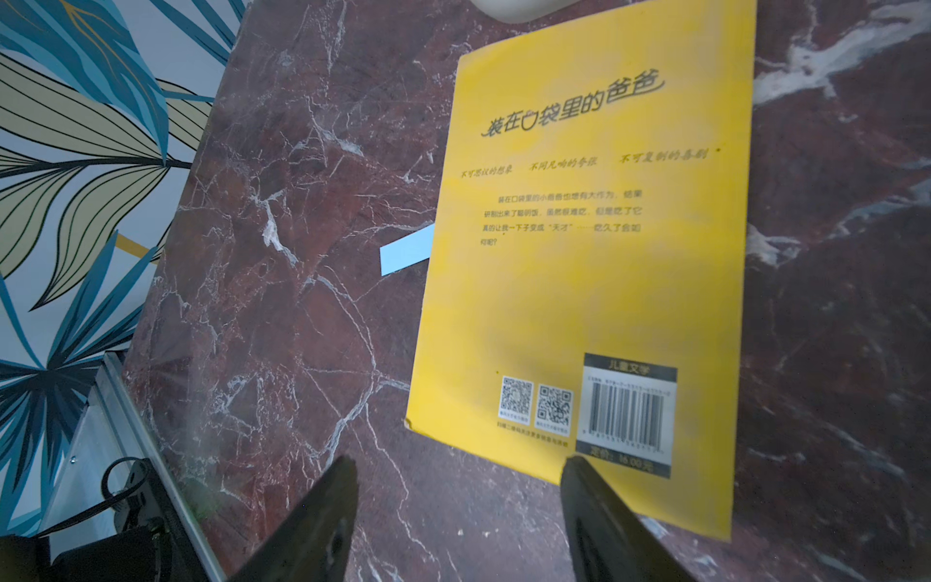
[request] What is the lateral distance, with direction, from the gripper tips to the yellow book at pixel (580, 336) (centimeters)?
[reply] Roughly 5.3 centimetres to the right for the yellow book.
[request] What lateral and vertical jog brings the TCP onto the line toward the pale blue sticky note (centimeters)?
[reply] Move 3.3 centimetres to the left and 1.3 centimetres up to align with the pale blue sticky note.
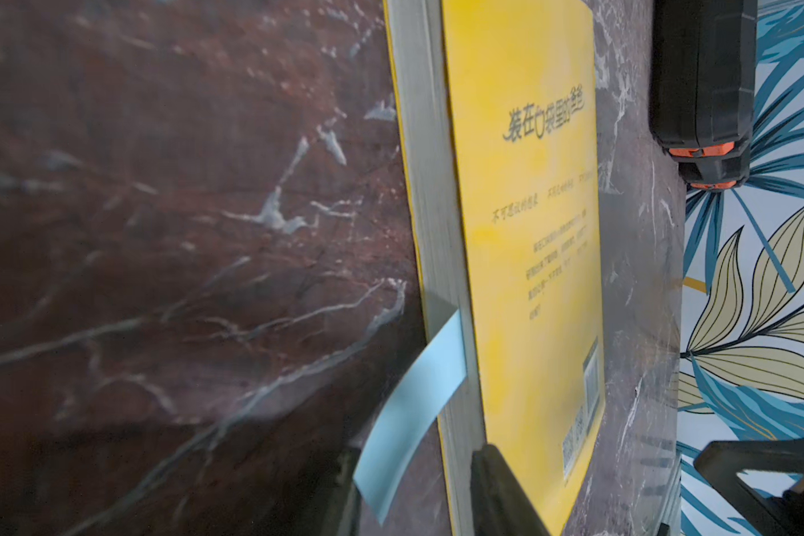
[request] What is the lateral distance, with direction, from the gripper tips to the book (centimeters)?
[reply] Roughly 2.2 centimetres to the right for the book.
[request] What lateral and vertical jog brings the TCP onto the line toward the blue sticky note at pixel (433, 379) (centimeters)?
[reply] Move 0.5 centimetres to the right and 0.9 centimetres up to align with the blue sticky note.
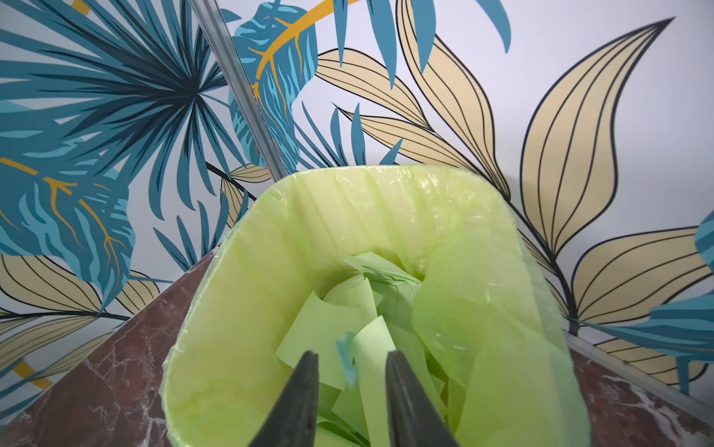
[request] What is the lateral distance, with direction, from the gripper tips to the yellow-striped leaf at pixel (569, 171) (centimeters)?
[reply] Roughly 21.8 centimetres to the right for the yellow-striped leaf at pixel (569, 171).
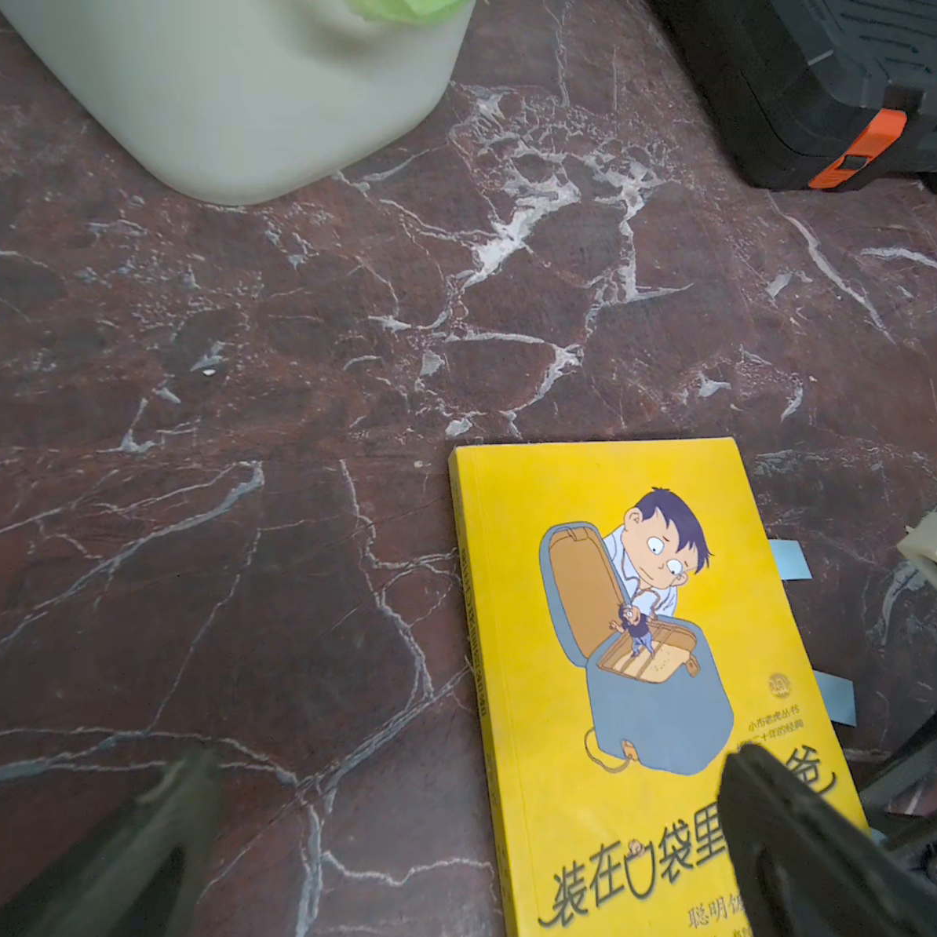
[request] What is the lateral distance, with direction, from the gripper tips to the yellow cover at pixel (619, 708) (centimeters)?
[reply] Roughly 5.9 centimetres to the right for the yellow cover.
